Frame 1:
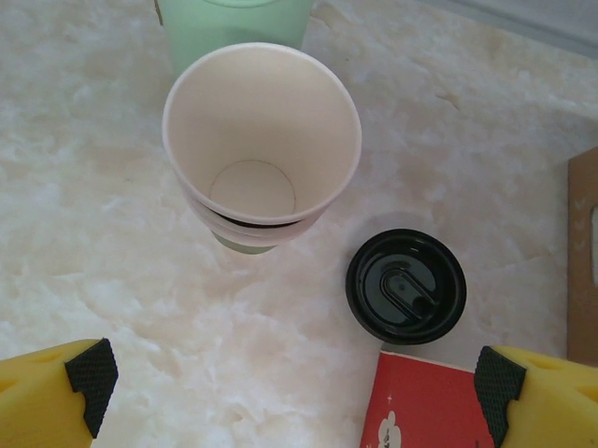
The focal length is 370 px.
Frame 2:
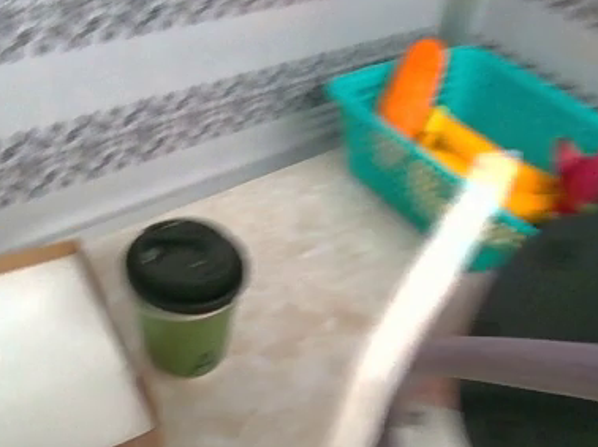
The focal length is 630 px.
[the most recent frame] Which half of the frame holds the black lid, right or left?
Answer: left
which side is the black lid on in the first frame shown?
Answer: right
